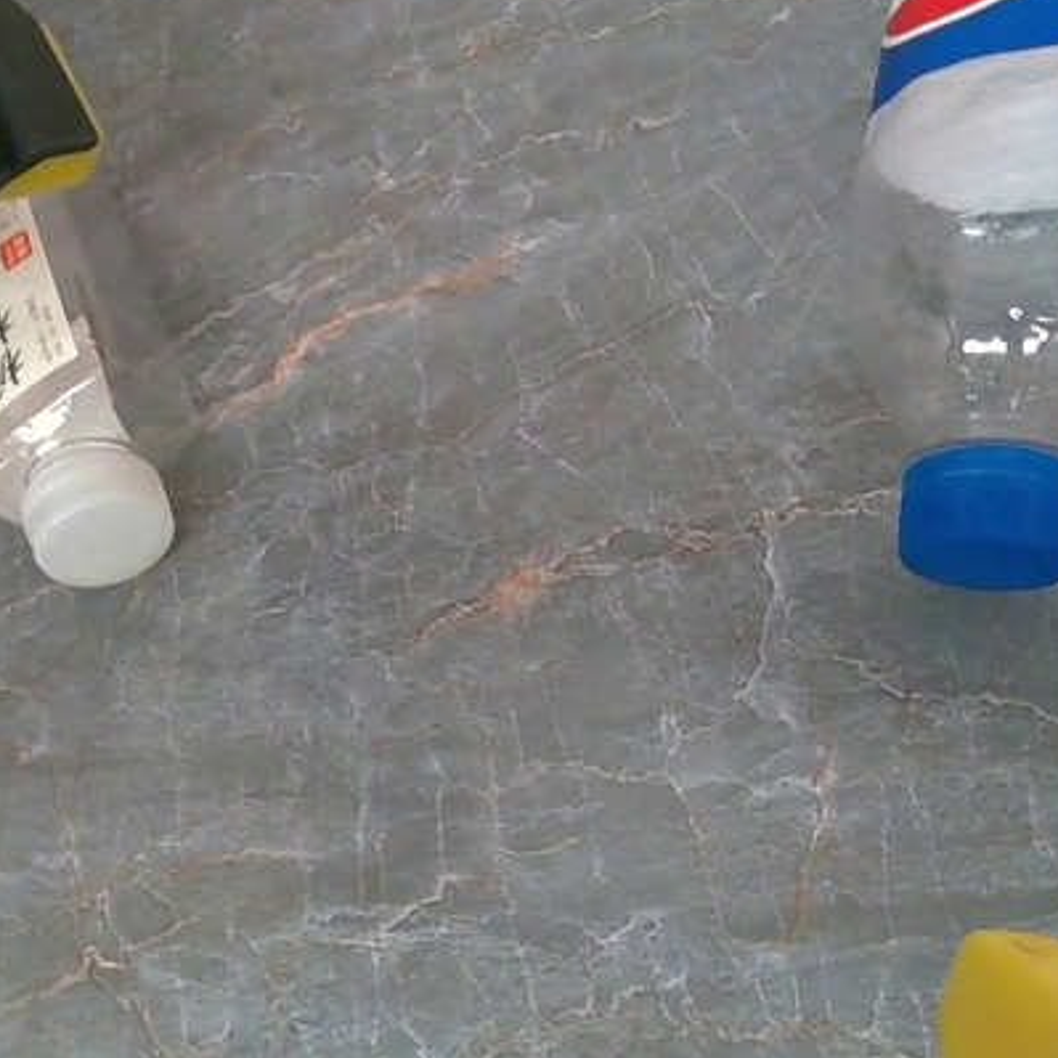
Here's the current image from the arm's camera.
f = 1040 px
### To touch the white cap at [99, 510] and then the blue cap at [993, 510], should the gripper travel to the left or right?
right

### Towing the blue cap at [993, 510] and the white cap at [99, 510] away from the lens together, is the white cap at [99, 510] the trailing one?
no

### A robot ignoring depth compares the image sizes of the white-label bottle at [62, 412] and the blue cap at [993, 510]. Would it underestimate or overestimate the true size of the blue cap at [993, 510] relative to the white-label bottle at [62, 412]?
overestimate

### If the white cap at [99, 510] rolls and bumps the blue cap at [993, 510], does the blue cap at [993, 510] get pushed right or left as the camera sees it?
right

